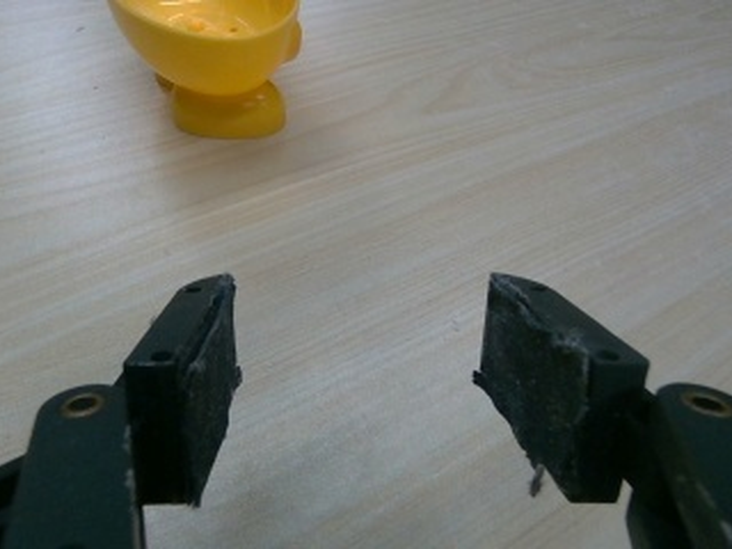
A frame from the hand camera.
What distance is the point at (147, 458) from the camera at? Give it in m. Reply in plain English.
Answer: The point at (147, 458) appears at a camera distance of 0.068 m.
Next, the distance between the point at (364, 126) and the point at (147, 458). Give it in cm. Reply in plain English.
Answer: The point at (364, 126) and the point at (147, 458) sit about 19.5 cm from each other.
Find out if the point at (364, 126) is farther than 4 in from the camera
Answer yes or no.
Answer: yes
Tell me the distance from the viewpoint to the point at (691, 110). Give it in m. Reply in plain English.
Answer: The distance between the lens and the point at (691, 110) is 0.280 m.
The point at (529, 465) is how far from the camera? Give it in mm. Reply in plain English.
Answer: The distance between the lens and the point at (529, 465) is 144 mm.
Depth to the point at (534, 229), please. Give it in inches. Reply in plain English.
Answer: Measured from the camera, the point at (534, 229) is 8.2 in away.
